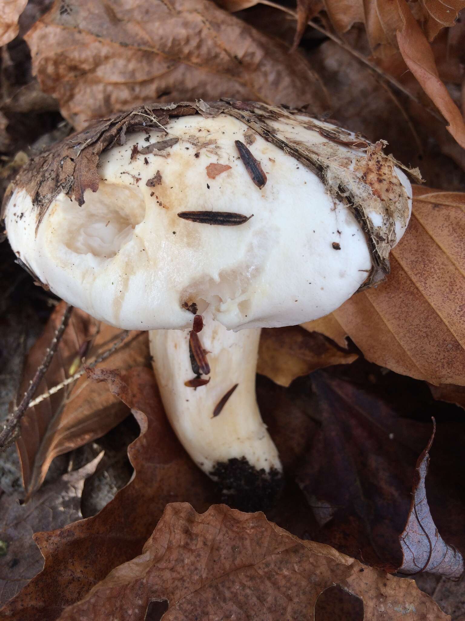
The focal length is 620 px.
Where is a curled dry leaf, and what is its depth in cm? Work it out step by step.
Pixel: (74, 399)
Endpoints: (26, 492), (104, 325)
Apparent size = √((104 − 26)² + (492 − 325)²) = 184 px
Real size ≈ 3.7 cm
Depth = focal length × real size ÷ apparent size = 620 × 3.7 ÷ 184 = 12.5 cm
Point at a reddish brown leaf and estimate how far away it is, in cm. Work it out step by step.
Pixel: (360, 470)
Endpoints: (347, 382), (371, 563)
Apparent size = √((371 − 347)² + (563 − 382)²) = 183 px
Real size ≈ 3.5 cm
Depth = focal length × real size ÷ apparent size = 620 × 3.5 ÷ 183 = 11.9 cm
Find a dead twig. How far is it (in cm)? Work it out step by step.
Pixel: (82, 370)
Endpoints: (28, 407), (142, 332)
Apparent size = √((142 − 28)² + (407 − 332)²) = 136 px
Real size ≈ 2.7 cm
Depth = focal length × real size ÷ apparent size = 620 × 2.7 ÷ 136 = 12.3 cm
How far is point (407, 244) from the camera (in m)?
0.111
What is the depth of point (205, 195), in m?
0.090
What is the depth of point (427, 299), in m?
0.110
